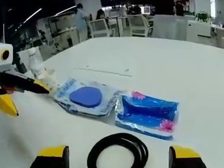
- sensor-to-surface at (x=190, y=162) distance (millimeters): 62
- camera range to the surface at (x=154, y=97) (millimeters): 313
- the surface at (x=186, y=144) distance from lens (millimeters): 182
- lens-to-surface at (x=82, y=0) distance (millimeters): 4624
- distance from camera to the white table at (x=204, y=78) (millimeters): 347
